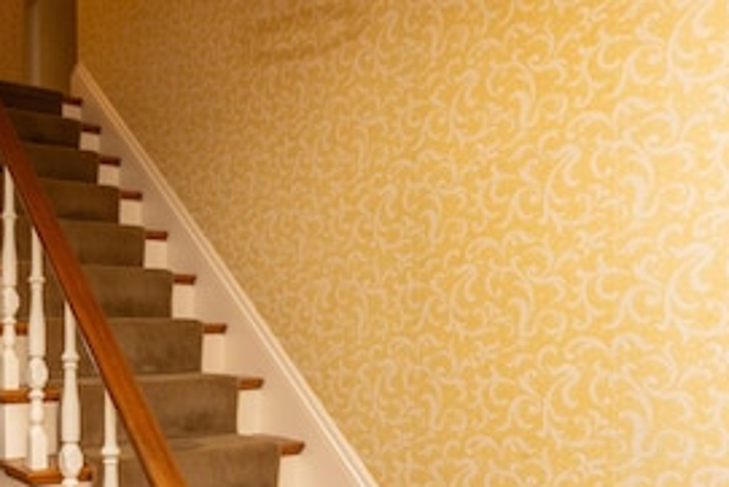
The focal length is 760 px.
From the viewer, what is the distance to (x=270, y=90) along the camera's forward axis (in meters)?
2.72

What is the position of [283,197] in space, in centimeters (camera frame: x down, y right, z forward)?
(-15, -28, 260)

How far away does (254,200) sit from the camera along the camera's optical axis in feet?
8.91

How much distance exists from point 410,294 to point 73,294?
936 mm

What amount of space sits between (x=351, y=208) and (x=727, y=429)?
1124mm

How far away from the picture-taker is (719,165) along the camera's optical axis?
5.66 feet

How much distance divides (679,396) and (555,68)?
781 mm

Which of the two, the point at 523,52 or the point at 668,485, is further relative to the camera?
the point at 523,52

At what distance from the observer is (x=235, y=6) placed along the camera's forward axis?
2.91 meters

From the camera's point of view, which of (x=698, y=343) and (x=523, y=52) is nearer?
(x=698, y=343)

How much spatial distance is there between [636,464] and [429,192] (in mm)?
843

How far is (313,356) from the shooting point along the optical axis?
95.5 inches

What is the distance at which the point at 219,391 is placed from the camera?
8.09 feet

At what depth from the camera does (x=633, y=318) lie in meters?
1.79

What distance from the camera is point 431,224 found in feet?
7.09

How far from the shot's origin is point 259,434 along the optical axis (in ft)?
8.25

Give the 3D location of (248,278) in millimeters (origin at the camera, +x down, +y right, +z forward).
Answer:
(126, -416, 2703)

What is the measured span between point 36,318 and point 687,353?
147 cm

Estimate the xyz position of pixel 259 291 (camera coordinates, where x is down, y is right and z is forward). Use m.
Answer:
(0.17, -0.37, 2.65)

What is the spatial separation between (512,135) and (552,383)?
60 cm
